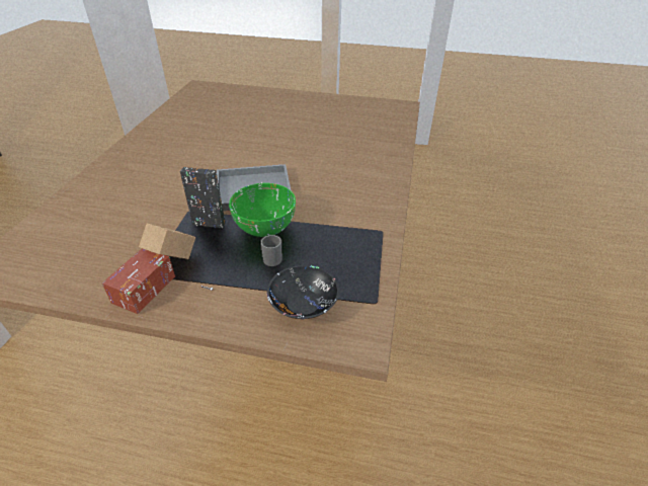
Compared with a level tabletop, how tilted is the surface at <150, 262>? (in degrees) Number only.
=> 0
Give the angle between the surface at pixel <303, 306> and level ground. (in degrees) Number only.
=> 0
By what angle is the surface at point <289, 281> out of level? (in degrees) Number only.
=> 43
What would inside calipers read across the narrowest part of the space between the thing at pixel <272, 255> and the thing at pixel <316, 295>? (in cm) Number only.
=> 5.4
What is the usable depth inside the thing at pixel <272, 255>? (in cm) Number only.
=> 4.7
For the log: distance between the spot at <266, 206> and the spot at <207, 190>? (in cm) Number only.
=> 15.1
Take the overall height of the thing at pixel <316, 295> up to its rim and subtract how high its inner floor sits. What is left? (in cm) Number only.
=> 3.2
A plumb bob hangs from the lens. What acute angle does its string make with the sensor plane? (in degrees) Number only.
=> 41
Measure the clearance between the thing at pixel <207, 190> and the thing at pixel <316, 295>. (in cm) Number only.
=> 23.1
